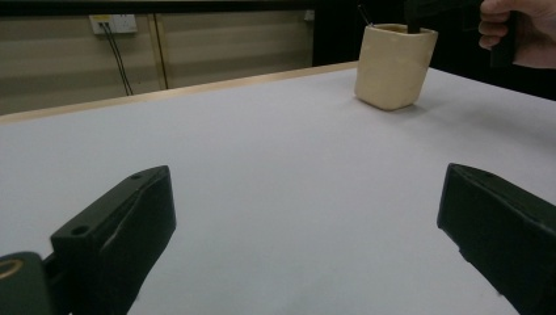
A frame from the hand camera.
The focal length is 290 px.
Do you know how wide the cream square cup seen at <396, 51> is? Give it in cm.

9.5 centimeters

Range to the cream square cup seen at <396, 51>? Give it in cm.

37.7 centimeters

